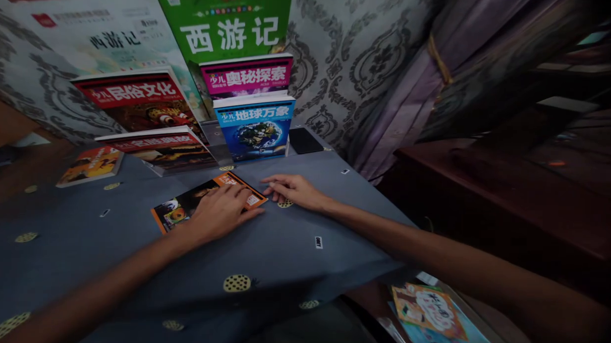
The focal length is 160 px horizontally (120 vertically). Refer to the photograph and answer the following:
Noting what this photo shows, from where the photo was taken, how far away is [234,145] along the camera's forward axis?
1.102 feet

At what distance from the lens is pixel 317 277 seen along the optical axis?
9.98 inches

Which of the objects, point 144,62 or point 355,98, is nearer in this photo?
point 144,62

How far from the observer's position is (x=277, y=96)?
0.29m

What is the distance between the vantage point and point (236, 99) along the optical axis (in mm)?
266

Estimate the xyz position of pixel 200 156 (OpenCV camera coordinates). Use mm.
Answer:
(-255, -50, 332)

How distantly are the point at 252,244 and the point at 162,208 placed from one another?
217 mm

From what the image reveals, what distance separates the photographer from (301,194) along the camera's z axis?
28.5cm

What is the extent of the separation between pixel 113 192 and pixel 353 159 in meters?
1.18

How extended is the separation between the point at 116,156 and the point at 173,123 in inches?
13.12

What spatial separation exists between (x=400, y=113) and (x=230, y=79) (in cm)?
81.7

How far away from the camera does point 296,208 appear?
0.33 m

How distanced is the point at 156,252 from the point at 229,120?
0.31 metres

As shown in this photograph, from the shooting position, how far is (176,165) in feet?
1.08

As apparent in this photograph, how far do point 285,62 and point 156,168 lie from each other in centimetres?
41.3

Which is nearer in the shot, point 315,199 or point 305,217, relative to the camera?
point 315,199

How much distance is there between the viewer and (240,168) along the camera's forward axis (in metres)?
0.38

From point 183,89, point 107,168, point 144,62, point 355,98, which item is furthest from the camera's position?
point 355,98

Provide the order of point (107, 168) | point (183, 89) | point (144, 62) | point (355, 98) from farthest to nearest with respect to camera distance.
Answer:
1. point (355, 98)
2. point (107, 168)
3. point (183, 89)
4. point (144, 62)

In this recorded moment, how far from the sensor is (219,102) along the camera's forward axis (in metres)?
0.25

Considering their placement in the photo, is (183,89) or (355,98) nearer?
(183,89)

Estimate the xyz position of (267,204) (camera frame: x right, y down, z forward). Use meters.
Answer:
(-0.076, 0.091, 0.318)

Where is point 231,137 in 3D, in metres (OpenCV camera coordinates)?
(-0.156, -0.100, 0.310)
